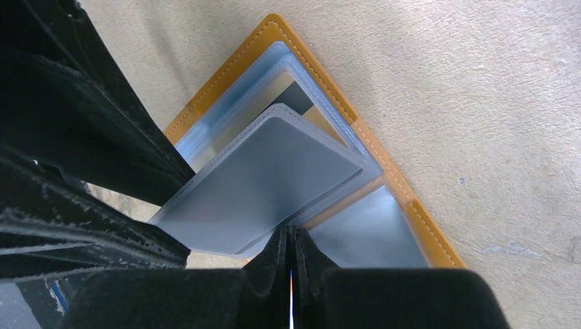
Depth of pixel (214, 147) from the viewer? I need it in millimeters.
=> 146 mm
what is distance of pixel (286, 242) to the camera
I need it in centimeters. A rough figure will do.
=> 12 cm
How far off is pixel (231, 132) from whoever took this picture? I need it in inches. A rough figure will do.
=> 6 in
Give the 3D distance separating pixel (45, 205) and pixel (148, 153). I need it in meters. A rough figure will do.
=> 0.04 m
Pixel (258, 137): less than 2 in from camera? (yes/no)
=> No
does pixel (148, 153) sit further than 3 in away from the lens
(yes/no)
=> Yes
